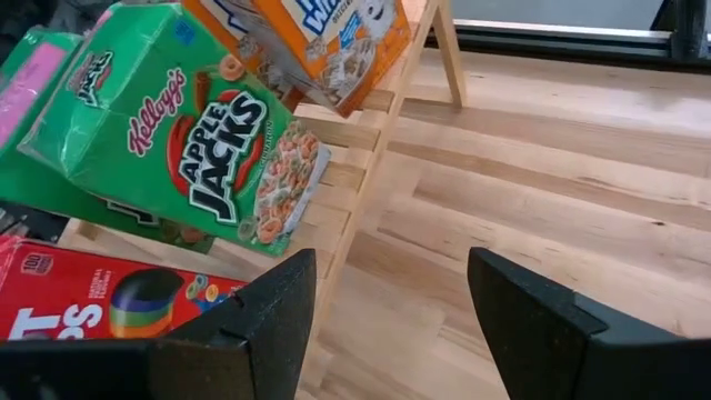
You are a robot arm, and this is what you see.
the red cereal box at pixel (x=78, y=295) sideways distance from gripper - left: 112 millimetres
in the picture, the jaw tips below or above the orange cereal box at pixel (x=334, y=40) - below
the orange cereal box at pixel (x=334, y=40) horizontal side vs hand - left
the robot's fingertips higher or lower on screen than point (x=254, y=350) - higher
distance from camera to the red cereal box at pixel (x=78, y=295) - 127 millimetres
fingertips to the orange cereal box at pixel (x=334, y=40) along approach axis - 110 millimetres
